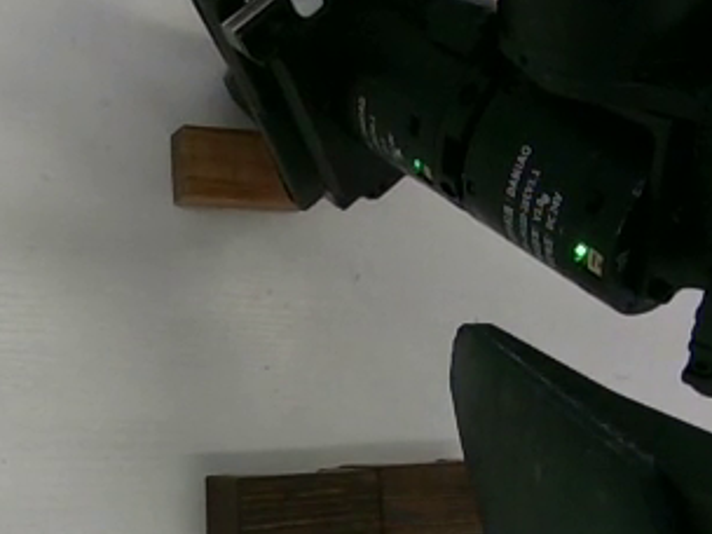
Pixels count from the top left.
In this image, the depth of point 172,422 is roughly 345 millimetres.
The z-distance from the camera to point 462,172 is 265 millimetres.
The distance between the lens and point 380,221 is 419 millimetres.
Point 462,172 lies at a distance from point 172,422 of about 154 millimetres.
The camera is separated from point 380,343 by 408 millimetres.
The camera is separated from point 523,19 by 214 millimetres.
